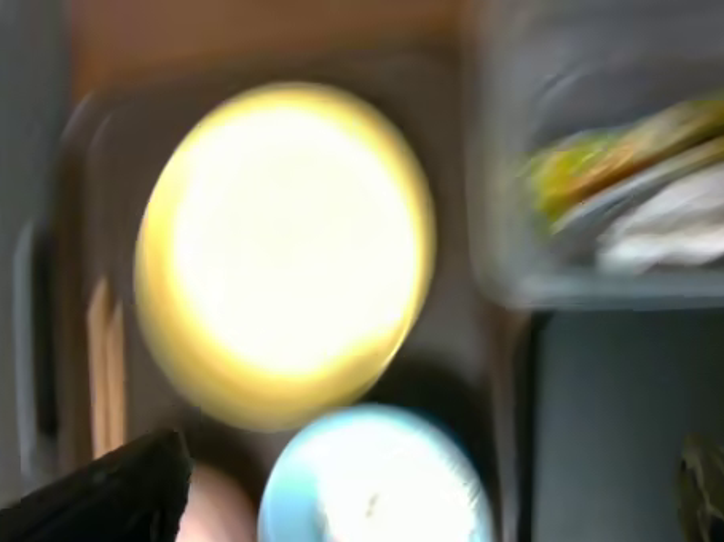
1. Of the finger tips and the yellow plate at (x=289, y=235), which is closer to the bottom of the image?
The finger tips are closer to the bottom edge than the yellow plate at (x=289, y=235).
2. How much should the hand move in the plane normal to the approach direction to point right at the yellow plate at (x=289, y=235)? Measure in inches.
Aligning the claw with the yellow plate at (x=289, y=235) in the gripper's frame takes 3.3 inches left and 1.3 inches down.
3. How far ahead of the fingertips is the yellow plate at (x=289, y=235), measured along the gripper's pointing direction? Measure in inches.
Still 9.0 inches.
